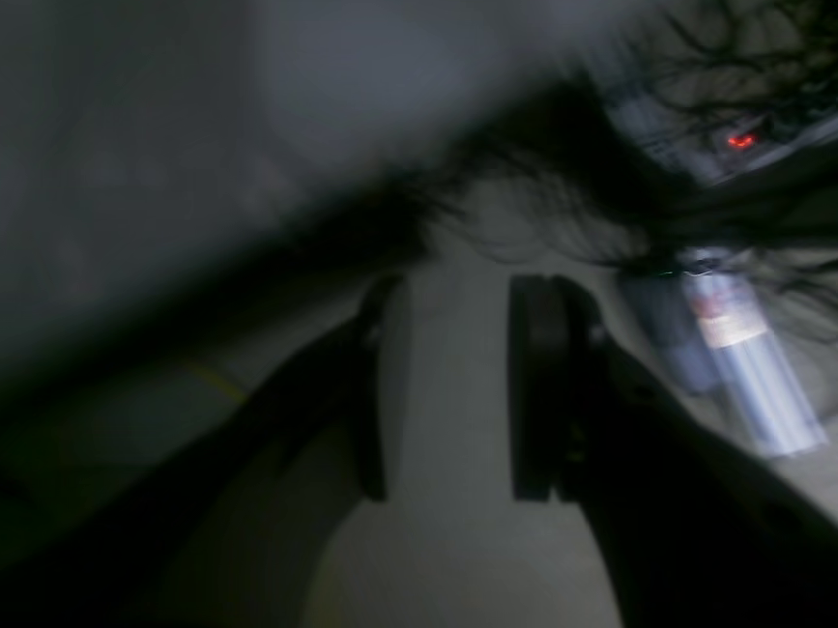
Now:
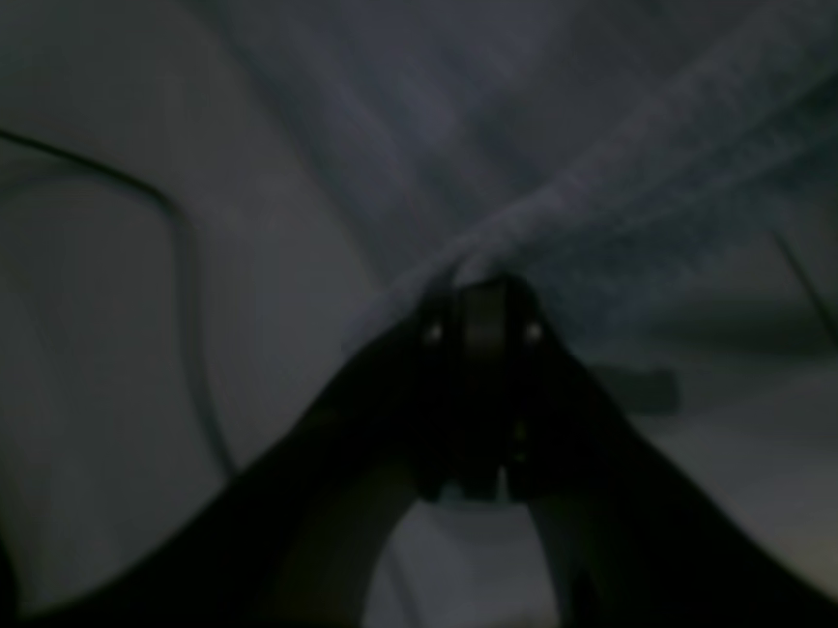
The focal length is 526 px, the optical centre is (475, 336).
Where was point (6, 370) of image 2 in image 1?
out of view
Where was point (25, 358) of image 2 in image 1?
out of view
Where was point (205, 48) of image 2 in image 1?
out of view
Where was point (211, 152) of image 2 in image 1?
out of view
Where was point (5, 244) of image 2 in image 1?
out of view
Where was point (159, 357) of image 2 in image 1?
out of view
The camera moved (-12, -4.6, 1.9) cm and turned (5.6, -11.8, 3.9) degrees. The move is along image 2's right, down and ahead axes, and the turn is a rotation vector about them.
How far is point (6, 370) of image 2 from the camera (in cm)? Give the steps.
In image 1: out of view, so can't triangulate
Depth ~ 25.3 cm
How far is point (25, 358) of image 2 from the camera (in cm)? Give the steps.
In image 1: out of view, so can't triangulate
Depth ~ 24.5 cm
